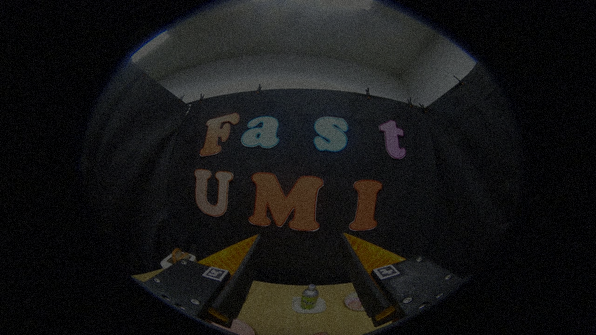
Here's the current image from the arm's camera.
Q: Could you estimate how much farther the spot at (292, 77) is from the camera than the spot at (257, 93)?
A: roughly 31.8 cm
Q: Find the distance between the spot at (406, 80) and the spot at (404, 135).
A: roughly 129.9 cm
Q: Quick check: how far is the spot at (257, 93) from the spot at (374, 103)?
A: roughly 74.3 cm
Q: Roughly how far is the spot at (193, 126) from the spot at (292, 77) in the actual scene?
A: roughly 99.8 cm
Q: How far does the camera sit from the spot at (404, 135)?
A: roughly 73.4 cm
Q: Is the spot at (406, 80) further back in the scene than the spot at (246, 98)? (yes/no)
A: yes
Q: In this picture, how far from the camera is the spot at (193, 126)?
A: roughly 81.0 cm
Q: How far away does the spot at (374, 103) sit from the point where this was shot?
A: roughly 77.7 cm
